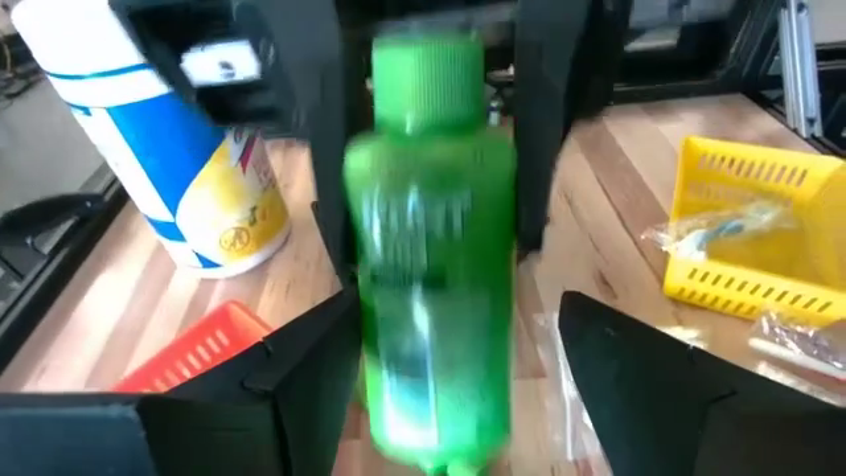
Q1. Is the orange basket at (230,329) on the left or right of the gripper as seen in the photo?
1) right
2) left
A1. 2) left

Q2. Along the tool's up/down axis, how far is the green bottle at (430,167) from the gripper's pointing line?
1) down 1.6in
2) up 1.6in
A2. 2) up 1.6in

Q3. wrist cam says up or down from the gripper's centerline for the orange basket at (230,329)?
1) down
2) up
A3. 1) down

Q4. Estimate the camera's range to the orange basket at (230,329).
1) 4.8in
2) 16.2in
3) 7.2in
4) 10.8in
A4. 4) 10.8in

